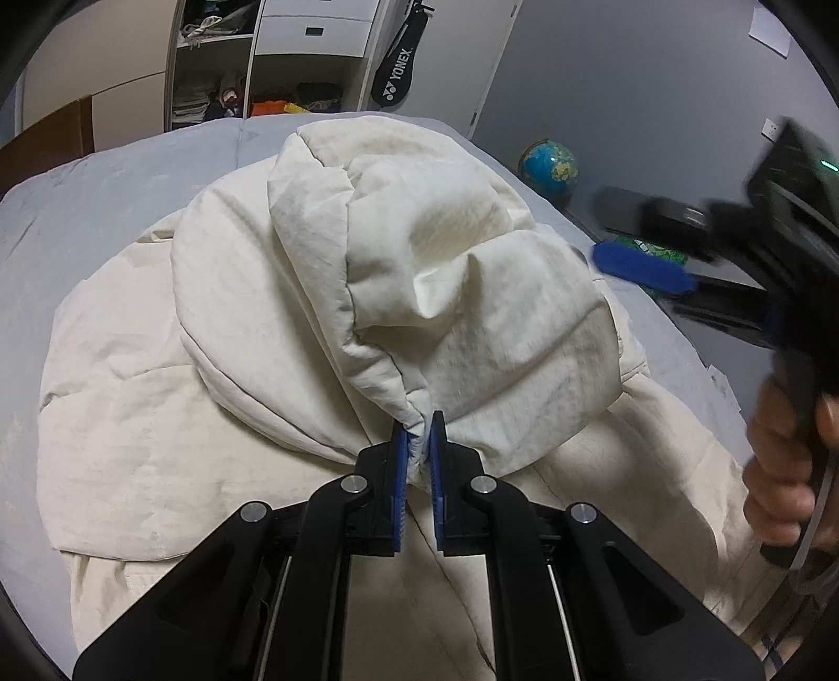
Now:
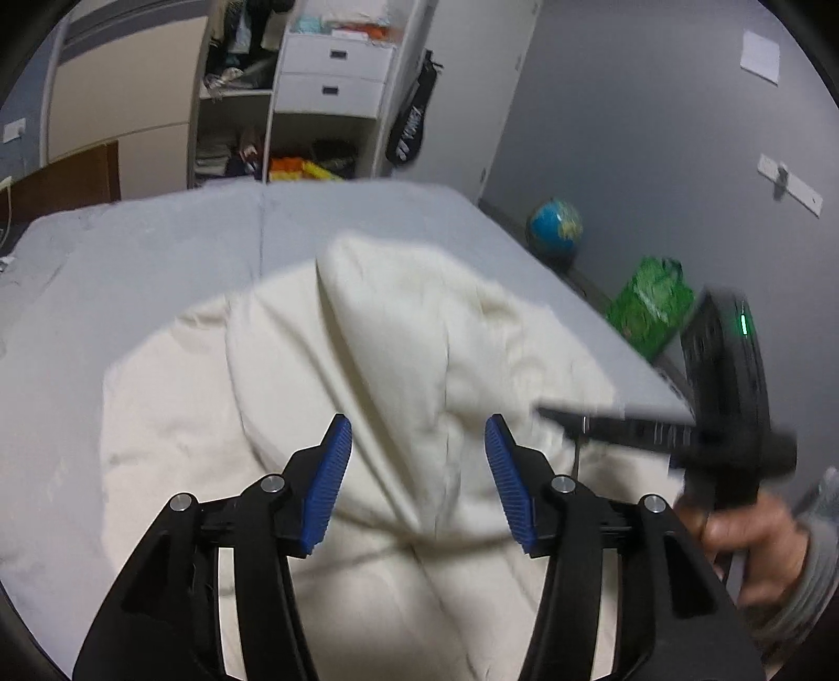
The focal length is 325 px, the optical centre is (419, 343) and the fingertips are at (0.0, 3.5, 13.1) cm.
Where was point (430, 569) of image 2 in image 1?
[424, 523]
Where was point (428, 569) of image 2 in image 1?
[422, 523]
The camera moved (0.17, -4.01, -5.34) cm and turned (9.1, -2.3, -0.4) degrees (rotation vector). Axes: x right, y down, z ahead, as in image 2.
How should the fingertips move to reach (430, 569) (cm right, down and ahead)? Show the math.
Match in image 1: (424, 523)
Lens distortion: too large to triangulate
Depth ≈ 19.6 cm
Right of the camera ≈ 0.9 cm
Down from the camera ≈ 16.6 cm
Offset = (right, down, depth) − fingertips = (0.9, 16.6, 19.6) − (0.0, 3.5, 13.1) = (0.9, 13.1, 6.5) cm
Would the fingertips close on that exact spot? no
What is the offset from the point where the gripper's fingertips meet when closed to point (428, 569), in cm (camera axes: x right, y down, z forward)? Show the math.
Match in image 1: (422, 523)
Lens distortion: too large to triangulate
Depth ≈ 19.5 cm
Right of the camera ≈ 0.7 cm
Down from the camera ≈ 16.6 cm
Offset = (right, down, depth) − fingertips = (0.7, 16.6, 19.5) − (0.0, 3.5, 13.1) = (0.7, 13.1, 6.4) cm
Would the fingertips close on that exact spot? no
